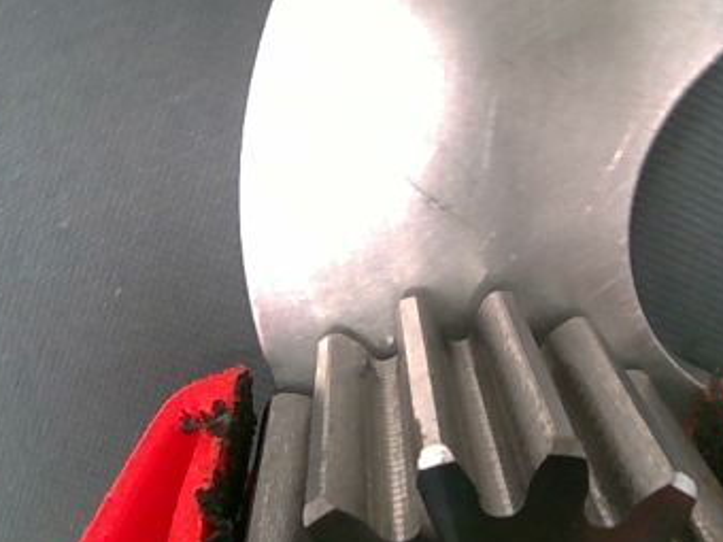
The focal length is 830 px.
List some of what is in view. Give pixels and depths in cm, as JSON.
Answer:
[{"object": "plate", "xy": [419, 92], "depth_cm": 8.9}, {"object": "larger gear", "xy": [483, 517], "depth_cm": 6.9}]

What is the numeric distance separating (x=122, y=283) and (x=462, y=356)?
47 mm

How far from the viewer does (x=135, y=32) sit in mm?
97

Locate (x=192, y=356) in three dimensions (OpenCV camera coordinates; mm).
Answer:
(-22, 11, 112)

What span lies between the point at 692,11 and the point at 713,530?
5.3cm

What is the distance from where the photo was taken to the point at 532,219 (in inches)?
3.71

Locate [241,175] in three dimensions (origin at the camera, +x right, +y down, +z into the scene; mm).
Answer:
(-14, -11, 96)

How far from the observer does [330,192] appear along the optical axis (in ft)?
0.307

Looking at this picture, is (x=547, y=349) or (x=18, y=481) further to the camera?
(x=18, y=481)

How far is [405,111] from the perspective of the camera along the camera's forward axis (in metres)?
0.090

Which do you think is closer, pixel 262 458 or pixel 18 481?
pixel 262 458

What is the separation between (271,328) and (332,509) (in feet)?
0.113

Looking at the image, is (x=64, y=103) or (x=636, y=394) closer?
(x=636, y=394)

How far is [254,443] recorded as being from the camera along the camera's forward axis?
0.091m

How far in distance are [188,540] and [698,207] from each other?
0.073 m

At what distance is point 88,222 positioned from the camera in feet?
0.345

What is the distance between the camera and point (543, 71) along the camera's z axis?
3.47 inches

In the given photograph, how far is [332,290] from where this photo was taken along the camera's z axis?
0.319 ft
